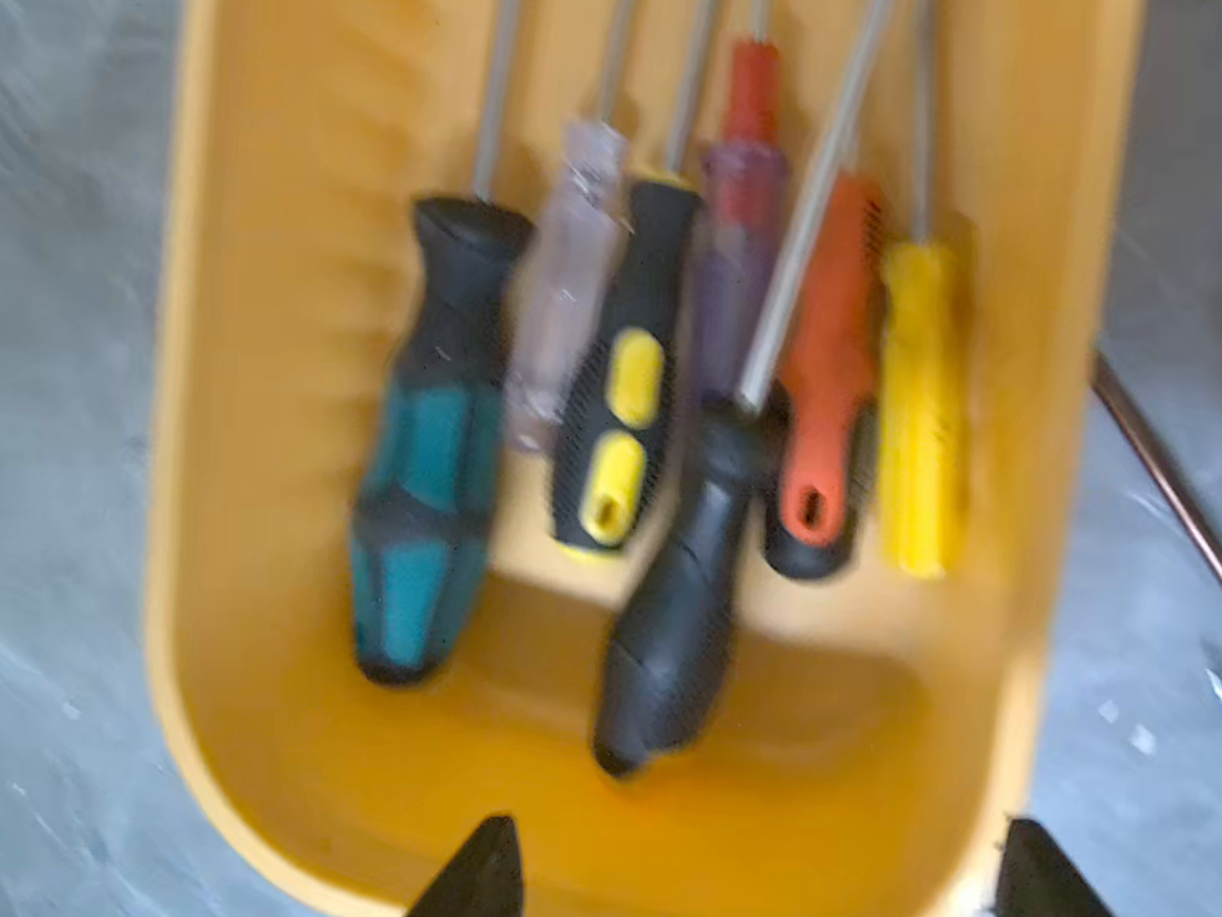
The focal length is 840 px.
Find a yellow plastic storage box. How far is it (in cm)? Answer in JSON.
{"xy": [740, 886], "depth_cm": 17.7}
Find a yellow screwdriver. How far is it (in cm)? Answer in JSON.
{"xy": [923, 407], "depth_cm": 17.8}
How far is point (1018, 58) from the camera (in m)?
0.184
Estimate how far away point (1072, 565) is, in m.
0.199
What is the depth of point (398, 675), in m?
0.204
